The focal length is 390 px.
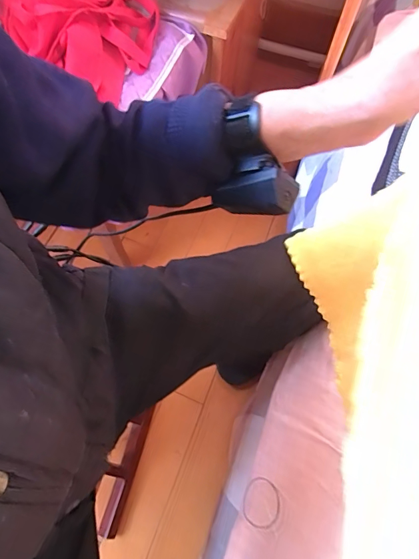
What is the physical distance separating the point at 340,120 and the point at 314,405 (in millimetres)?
340

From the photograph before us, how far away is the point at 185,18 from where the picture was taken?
71.7 cm

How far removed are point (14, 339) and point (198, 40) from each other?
0.75 metres

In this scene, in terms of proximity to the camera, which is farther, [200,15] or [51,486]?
[200,15]

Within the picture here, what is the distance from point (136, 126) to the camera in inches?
12.53

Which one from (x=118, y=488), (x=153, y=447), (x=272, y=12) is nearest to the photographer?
(x=118, y=488)

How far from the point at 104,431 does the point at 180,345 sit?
0.12 metres

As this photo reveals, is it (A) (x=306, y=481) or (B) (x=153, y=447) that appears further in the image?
(B) (x=153, y=447)

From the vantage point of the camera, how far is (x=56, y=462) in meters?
0.27

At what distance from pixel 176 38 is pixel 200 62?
0.07 metres

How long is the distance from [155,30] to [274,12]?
2.172ft

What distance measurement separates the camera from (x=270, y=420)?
51.2 cm

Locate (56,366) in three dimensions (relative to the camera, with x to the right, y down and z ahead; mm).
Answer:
(-100, 55, 260)

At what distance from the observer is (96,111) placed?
0.29 metres

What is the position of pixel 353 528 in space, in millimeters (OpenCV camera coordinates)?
(139, 238, 417)

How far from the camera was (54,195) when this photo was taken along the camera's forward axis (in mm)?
290

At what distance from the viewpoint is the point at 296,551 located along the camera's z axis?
0.42 m

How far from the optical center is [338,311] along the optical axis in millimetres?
460

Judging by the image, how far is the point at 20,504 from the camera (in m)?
0.24

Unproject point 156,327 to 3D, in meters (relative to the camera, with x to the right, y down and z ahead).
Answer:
(-0.064, 0.054, 0.473)

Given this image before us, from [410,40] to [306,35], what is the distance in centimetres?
117.4

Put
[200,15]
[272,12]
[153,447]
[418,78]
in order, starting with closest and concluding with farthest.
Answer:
[418,78], [200,15], [153,447], [272,12]

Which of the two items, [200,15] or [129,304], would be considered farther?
[200,15]
